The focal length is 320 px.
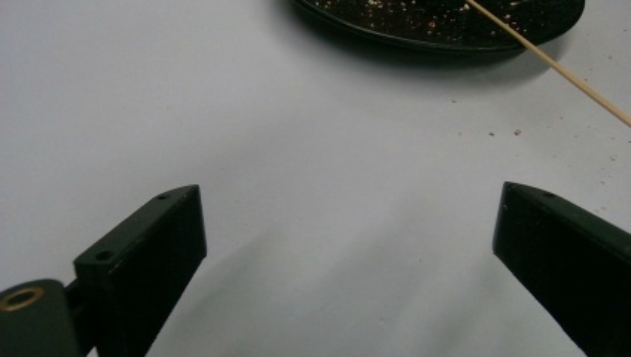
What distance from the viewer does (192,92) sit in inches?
6.56

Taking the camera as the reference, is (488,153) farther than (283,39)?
No

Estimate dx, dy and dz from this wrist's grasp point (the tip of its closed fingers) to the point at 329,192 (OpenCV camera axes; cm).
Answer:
(-0.4, -0.2, 2.4)

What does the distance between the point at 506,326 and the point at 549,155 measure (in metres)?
0.09

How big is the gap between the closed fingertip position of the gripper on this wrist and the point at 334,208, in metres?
0.02

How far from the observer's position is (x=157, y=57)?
182mm

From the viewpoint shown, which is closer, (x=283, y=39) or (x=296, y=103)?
(x=296, y=103)

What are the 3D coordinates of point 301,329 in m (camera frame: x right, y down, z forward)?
(-0.005, 0.050, 0.107)

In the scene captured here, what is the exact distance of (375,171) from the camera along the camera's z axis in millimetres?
145

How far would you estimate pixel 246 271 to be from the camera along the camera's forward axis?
4.59 inches

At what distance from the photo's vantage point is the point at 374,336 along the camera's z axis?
0.11 metres

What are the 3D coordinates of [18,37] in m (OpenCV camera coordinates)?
(-0.170, -0.081, 0.184)

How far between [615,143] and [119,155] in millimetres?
240

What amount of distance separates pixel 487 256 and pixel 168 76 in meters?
0.17

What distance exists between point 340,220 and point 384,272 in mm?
26

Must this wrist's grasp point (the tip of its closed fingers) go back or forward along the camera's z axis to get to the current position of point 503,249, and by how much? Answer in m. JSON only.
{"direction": "back", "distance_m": 0.024}

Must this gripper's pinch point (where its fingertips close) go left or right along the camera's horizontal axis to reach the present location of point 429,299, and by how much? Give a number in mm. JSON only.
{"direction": "right", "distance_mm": 31}

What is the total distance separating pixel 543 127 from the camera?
0.551ft

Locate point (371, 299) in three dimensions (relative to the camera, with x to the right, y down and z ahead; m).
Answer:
(0.020, 0.043, 0.113)

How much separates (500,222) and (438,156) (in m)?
0.07

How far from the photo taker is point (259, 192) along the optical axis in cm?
13.5

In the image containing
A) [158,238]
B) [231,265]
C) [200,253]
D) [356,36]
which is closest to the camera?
[158,238]

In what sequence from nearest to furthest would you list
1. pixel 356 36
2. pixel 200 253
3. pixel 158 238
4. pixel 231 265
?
pixel 158 238 < pixel 200 253 < pixel 231 265 < pixel 356 36

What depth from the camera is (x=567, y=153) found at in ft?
0.52

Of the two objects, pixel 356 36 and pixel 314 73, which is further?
pixel 356 36

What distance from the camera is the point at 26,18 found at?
0.20m
